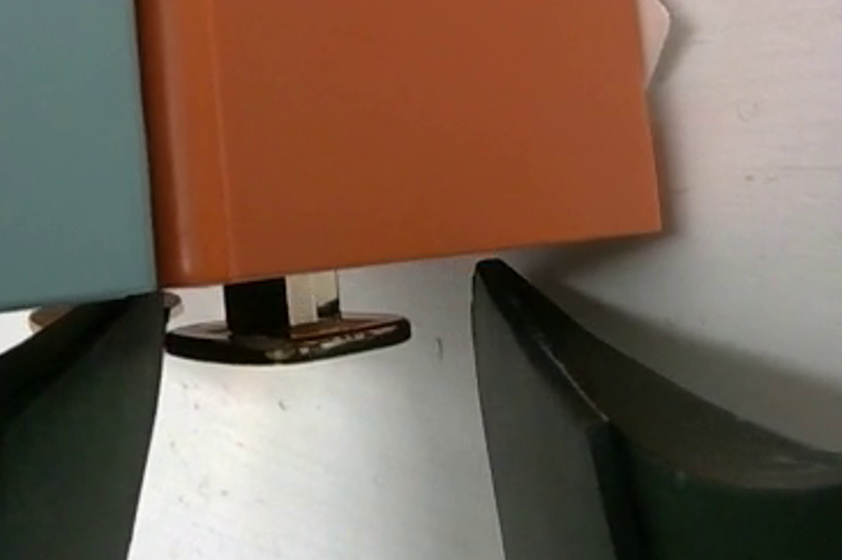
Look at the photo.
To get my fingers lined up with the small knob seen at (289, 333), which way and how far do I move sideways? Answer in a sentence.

The side offset from the fingertips to the small knob seen at (289, 333) works out to 0.003 meters left.

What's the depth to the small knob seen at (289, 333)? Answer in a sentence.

The estimated depth of the small knob seen at (289, 333) from the camera is 0.119 meters.

